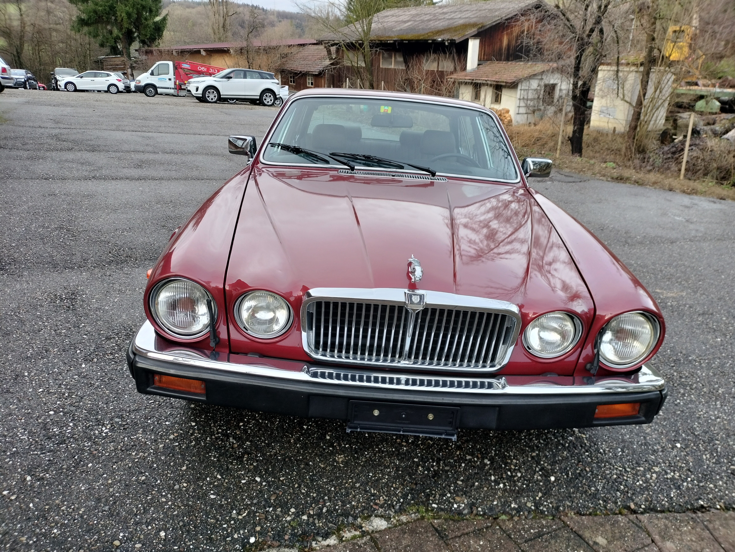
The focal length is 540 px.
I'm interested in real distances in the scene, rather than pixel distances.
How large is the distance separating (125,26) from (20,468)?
47617 mm

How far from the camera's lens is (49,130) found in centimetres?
1188

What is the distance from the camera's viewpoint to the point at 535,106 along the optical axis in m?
24.1

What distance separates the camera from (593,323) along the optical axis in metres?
2.19

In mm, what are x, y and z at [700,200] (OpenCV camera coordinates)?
(5982, -1358, 9617)

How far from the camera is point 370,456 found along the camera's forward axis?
103 inches

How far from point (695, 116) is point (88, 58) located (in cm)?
5296

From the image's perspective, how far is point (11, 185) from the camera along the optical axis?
23.6ft

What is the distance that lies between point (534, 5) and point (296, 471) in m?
21.1

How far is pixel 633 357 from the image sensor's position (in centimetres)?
225

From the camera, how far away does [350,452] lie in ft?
8.60

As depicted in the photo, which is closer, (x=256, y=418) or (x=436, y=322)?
(x=436, y=322)

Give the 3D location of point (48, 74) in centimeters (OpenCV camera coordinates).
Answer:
(-2987, -1881, 5009)

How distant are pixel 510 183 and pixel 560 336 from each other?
4.87 ft

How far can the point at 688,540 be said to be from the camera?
219 cm

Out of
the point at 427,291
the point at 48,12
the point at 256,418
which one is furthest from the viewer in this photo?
the point at 48,12

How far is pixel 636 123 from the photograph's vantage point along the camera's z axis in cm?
1390

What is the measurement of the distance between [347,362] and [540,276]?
35.7 inches

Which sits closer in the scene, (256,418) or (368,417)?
(368,417)

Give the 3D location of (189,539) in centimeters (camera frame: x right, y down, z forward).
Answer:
(-68, 101, 206)

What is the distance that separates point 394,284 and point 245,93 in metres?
23.4

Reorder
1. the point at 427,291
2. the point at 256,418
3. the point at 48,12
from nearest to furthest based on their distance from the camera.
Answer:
the point at 427,291, the point at 256,418, the point at 48,12
